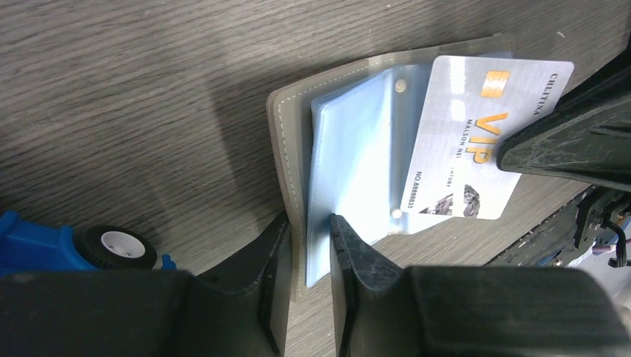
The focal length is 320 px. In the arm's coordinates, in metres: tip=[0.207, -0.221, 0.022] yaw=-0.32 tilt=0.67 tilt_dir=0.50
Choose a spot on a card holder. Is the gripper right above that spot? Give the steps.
Card holder: at (367, 114)
Spot straight below the gripper: (308, 219)
Offset right in the picture ≈ 0.027 m
Offset up in the picture ≈ 0.046 m
Picture right, in the arm's axes = (cos(yaw), sin(yaw)) = (cos(-0.32), sin(-0.32)) = (0.949, -0.315)
Picture up, in the arm's axes = (-sin(yaw), cos(yaw)) = (0.315, 0.949)
Move = offset right * picture right + offset up * picture up = 0.027 * (0.949, -0.315) + 0.046 * (0.315, 0.949) = (0.040, 0.035) m
Goal = tip + move = (0.207, -0.221) + (0.040, 0.035) = (0.247, -0.186) m
Length of the move = sqrt(0.040^2 + 0.035^2) = 0.053 m
Lined up (within 0.02 m)? 0.053 >= 0.02, so no
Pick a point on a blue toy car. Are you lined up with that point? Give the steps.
Blue toy car: at (38, 248)
Spot straight below the gripper: (308, 219)
Offset right in the picture ≈ -0.094 m
Offset up in the picture ≈ 0.019 m, after correcting for the viewing angle (in raw pixels, the point is below the landing spot)
Picture right, in the arm's axes = (cos(yaw), sin(yaw)) = (cos(-0.32), sin(-0.32)) = (0.949, -0.315)
Picture up, in the arm's axes = (-sin(yaw), cos(yaw)) = (0.315, 0.949)
Move = offset right * picture right + offset up * picture up = -0.094 * (0.949, -0.315) + 0.019 * (0.315, 0.949) = (-0.083, 0.048) m
Goal = tip + move = (0.207, -0.221) + (-0.083, 0.048) = (0.124, -0.173) m
Length of the move = sqrt((-0.083)^2 + 0.048^2) = 0.096 m
Lined up (within 0.02 m)? 0.096 >= 0.02, so no
